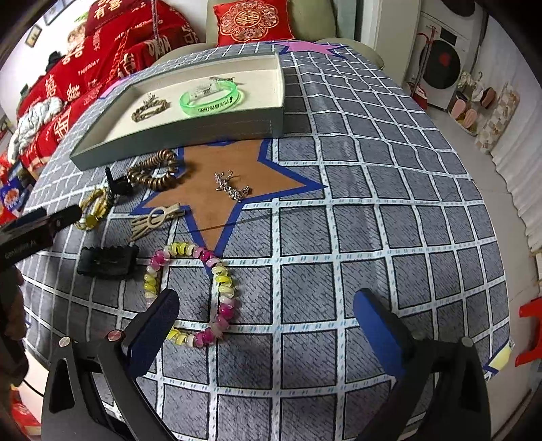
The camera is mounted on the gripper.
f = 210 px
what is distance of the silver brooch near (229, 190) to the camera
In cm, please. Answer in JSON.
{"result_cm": 15.8}
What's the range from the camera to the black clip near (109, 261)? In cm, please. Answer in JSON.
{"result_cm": 13.7}
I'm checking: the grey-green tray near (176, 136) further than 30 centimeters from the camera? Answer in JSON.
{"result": false}
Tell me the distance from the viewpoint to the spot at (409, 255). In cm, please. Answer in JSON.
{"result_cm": 12.5}
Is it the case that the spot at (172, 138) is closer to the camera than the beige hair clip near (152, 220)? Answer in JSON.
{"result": false}
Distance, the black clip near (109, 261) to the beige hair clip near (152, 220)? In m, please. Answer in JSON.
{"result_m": 0.053}
